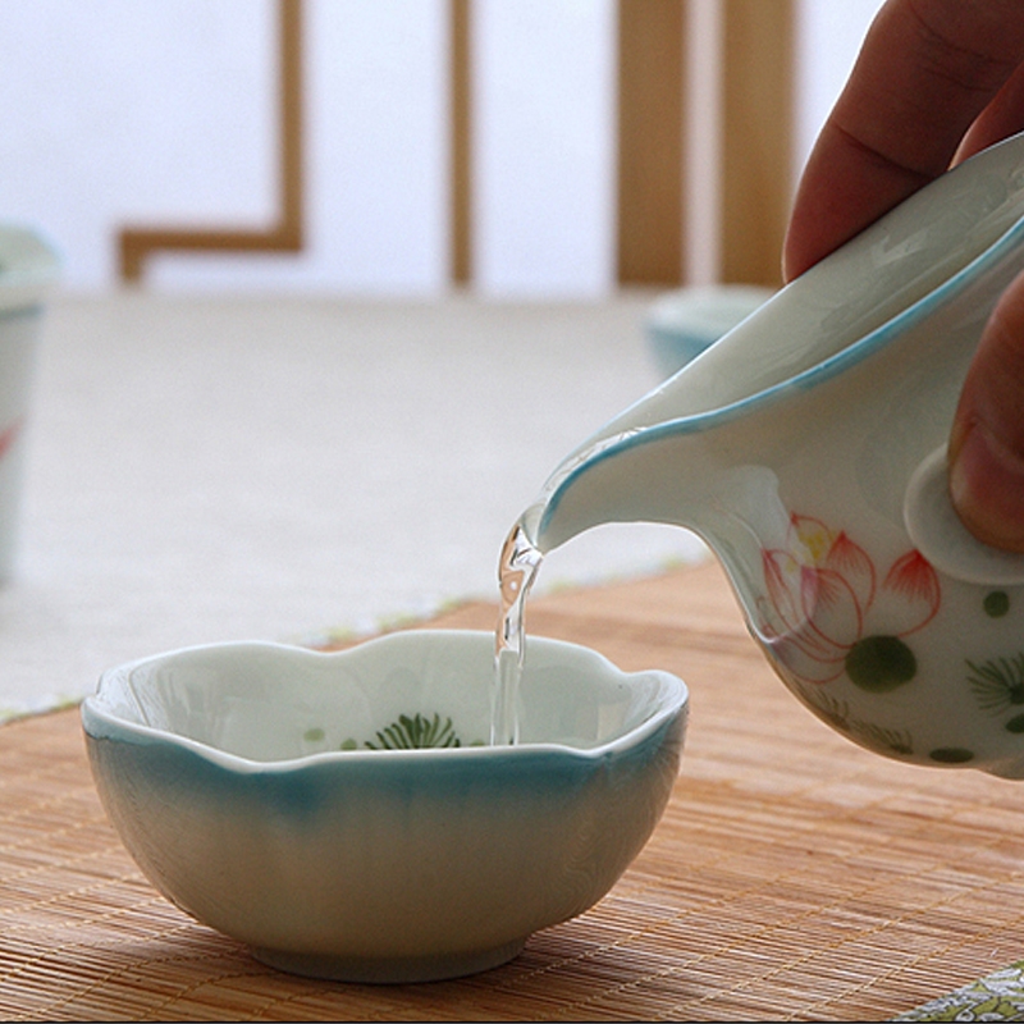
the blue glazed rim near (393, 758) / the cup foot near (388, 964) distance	29 mm
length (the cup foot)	30 mm
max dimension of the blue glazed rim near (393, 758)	65 mm
